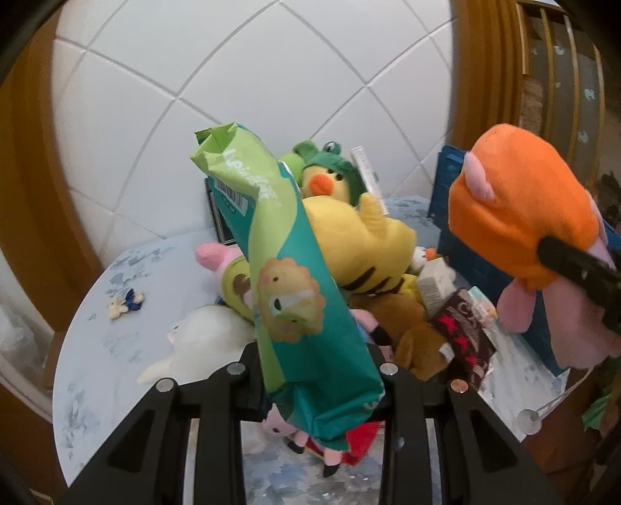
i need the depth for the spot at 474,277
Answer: From the lens, the spot at 474,277 is about 464 mm away.
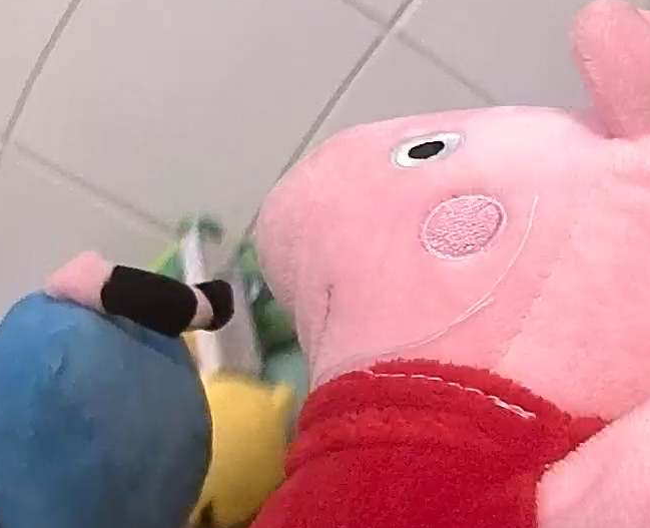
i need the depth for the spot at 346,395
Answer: From the lens, the spot at 346,395 is about 90 mm away.
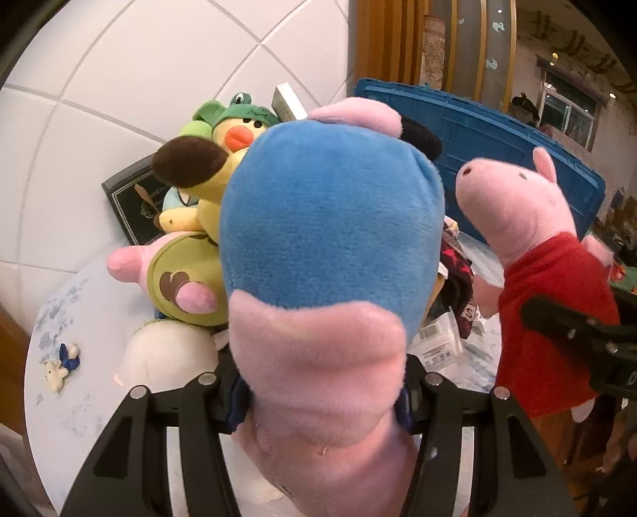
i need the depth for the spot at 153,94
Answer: From the lens, the spot at 153,94 is about 378 mm away.
